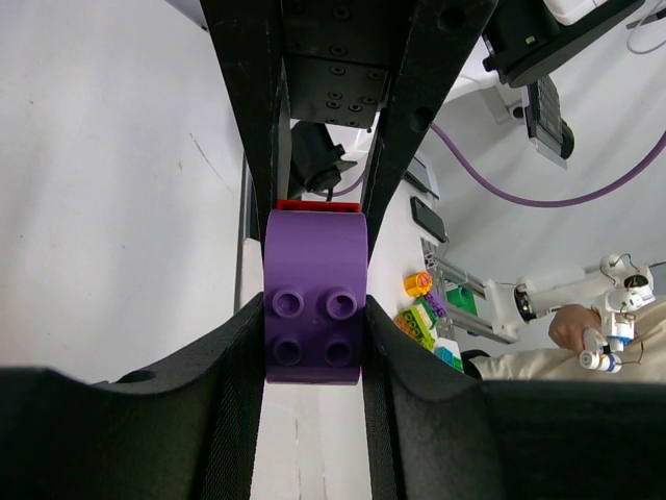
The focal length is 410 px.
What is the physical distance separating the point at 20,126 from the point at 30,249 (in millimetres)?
122

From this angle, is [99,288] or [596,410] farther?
[99,288]

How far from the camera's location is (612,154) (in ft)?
3.971

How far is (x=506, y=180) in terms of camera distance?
1.328m

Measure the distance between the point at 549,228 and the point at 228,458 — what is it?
5.837ft

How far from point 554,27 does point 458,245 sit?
142.1 centimetres

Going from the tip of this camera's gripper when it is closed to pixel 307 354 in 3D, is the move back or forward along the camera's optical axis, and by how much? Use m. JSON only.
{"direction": "back", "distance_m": 0.025}

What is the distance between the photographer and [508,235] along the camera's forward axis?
65.69 inches

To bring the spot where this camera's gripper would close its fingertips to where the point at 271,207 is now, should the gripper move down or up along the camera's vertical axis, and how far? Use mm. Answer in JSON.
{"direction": "up", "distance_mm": 36}

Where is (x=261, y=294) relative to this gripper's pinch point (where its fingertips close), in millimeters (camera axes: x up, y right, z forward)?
(3, -19, -5)

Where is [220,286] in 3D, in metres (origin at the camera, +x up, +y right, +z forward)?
(-0.040, -0.131, 0.480)

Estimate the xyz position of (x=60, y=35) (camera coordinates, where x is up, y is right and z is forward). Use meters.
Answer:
(0.235, -0.294, 0.438)

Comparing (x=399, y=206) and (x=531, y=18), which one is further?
(x=399, y=206)

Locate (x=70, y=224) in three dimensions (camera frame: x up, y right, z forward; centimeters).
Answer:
(2.6, -24.4, 37.7)

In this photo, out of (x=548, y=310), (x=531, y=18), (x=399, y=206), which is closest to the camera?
(x=531, y=18)

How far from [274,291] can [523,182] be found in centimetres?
139.6

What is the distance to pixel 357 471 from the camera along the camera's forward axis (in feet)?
1.813

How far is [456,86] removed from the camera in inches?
16.60

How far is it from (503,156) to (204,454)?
133.1 centimetres

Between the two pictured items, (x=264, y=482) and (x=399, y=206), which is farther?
(x=399, y=206)

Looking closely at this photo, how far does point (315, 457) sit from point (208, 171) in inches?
15.28

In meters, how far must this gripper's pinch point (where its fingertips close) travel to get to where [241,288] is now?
0.368

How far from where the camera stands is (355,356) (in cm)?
12.5

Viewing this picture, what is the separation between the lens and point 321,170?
1.644ft

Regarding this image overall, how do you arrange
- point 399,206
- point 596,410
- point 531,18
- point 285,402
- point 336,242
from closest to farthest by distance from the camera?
point 596,410, point 336,242, point 531,18, point 285,402, point 399,206

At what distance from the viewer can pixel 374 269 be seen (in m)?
0.769

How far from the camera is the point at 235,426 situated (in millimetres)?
91
